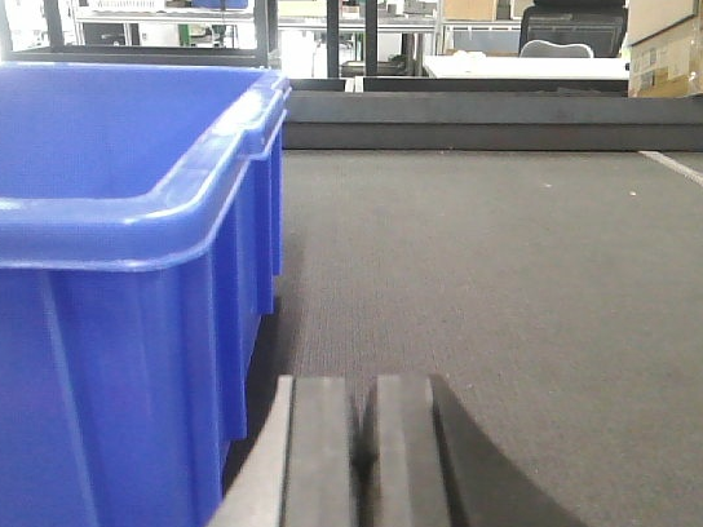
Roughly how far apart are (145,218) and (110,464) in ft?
0.293

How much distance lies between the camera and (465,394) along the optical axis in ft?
1.276

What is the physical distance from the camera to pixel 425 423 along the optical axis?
3.86 inches

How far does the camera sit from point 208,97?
1.587 ft

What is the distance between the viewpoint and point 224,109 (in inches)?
19.18

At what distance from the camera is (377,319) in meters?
0.475

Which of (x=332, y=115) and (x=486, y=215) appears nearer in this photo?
(x=486, y=215)

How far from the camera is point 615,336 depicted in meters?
0.456

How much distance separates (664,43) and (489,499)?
116.2 centimetres

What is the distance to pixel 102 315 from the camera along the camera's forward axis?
18.6cm

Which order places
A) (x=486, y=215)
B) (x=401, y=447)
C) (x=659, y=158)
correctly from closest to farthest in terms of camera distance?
1. (x=401, y=447)
2. (x=486, y=215)
3. (x=659, y=158)

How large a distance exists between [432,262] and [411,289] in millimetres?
63

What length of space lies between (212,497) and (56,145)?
36.0 cm

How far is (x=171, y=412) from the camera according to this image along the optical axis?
209 millimetres

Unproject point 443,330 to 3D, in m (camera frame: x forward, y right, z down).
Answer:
(0.461, 0.067, 0.048)

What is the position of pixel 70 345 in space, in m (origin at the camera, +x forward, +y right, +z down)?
(0.192, -0.083, 0.024)

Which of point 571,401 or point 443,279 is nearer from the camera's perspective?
point 571,401

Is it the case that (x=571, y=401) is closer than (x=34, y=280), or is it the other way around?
(x=34, y=280)

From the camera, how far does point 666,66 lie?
3.449 ft

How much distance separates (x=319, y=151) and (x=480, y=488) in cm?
92.4

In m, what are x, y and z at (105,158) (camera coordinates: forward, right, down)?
(0.506, -0.193, -0.083)

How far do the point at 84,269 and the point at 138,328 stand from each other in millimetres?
26

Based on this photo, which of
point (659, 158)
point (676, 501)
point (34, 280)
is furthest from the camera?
point (659, 158)
